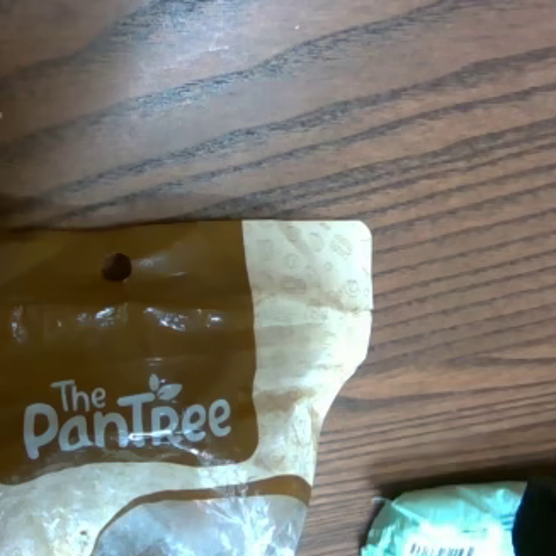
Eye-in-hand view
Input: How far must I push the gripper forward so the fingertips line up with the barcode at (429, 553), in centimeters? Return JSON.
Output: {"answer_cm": 8.5}
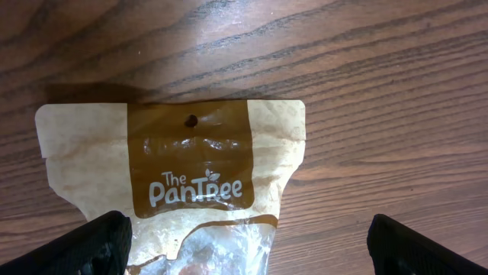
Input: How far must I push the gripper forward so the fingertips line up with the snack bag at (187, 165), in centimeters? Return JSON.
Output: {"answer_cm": 4.6}
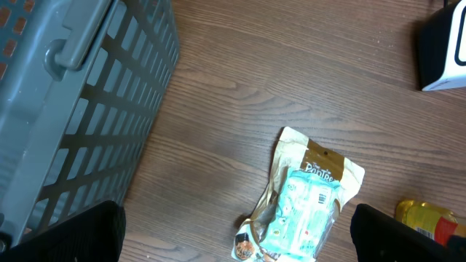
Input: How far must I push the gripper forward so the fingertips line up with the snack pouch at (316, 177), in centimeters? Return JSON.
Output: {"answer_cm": 21.3}
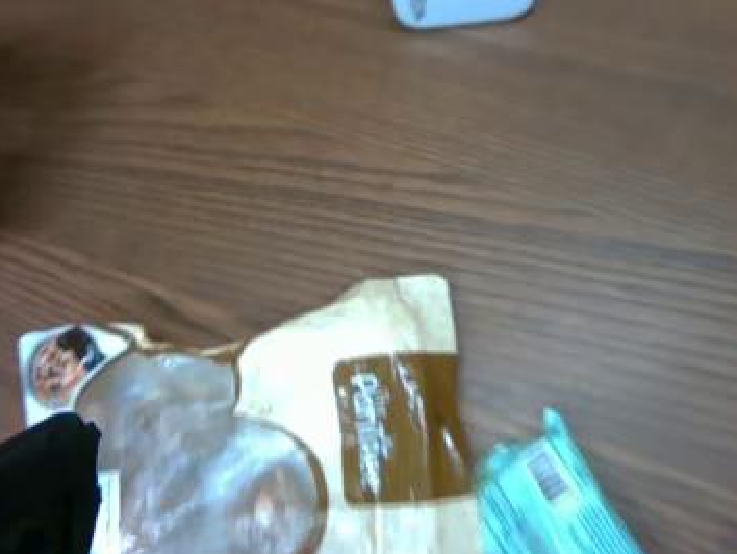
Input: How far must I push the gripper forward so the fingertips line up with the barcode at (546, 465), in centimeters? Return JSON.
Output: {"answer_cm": 17.2}
